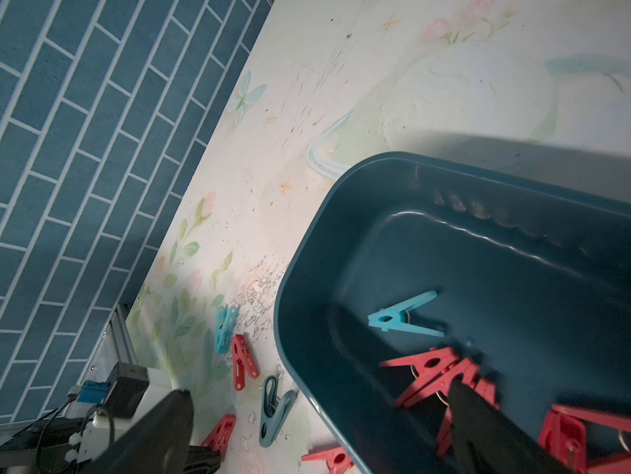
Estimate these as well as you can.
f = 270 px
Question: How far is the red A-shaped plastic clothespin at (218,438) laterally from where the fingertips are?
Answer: left: 4.1 inches

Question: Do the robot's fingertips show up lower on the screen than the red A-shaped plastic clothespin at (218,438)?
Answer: no

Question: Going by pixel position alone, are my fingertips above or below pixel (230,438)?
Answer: above

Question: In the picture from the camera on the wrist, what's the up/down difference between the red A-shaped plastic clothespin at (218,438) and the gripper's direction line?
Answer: down: 8.5 inches

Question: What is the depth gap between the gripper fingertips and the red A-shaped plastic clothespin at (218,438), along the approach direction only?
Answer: 4.3 inches

